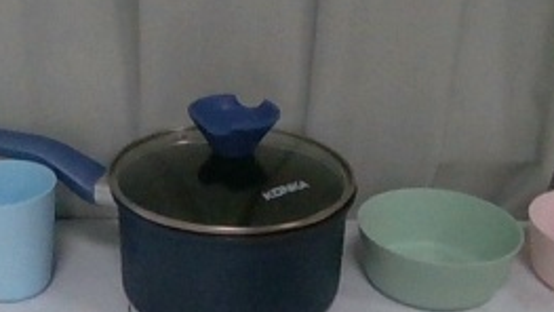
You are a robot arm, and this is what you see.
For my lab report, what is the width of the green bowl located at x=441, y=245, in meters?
0.112

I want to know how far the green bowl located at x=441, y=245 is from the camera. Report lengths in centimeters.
66.4

